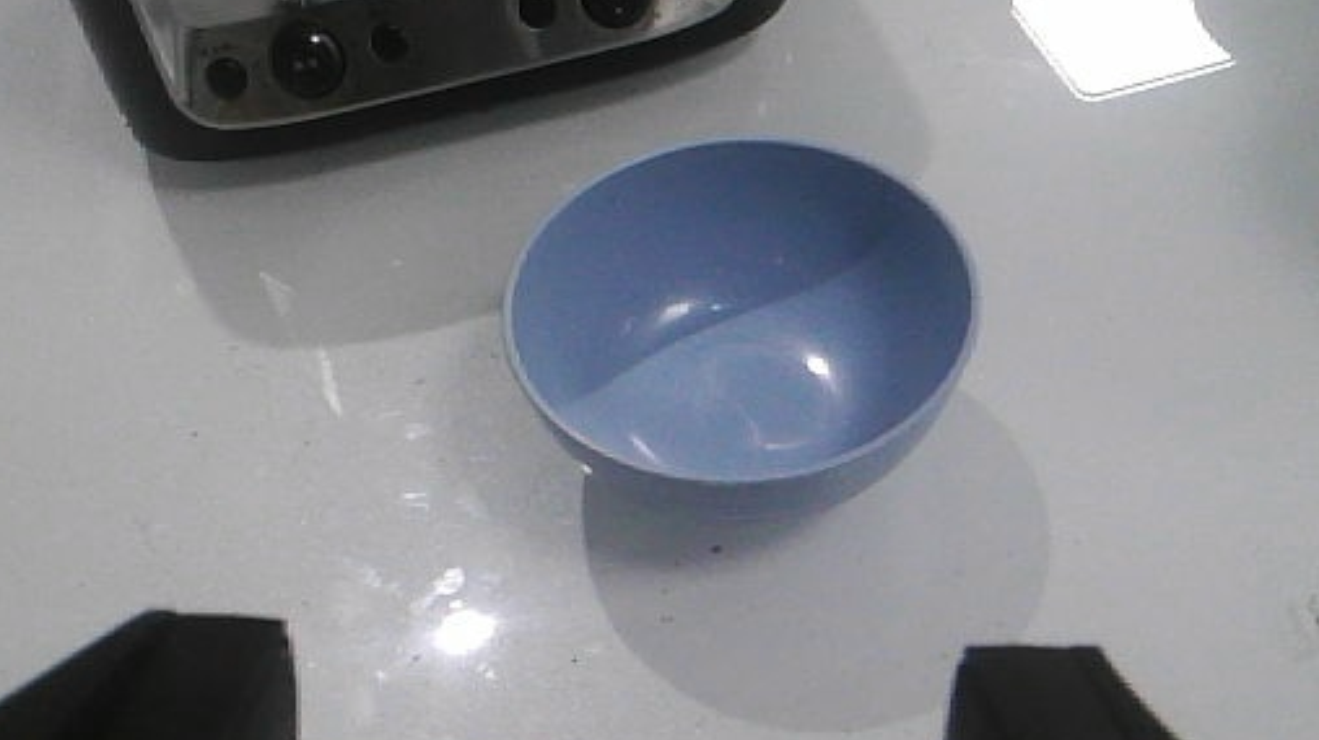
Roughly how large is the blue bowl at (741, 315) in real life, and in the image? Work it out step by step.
True span ≈ 13.1 cm
Opposite edges: (507, 328), (972, 328)
Span in pixels = 972 - 507 = 465 px
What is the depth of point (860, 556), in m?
0.372
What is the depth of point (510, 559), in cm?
38.2
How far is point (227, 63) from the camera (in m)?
0.461
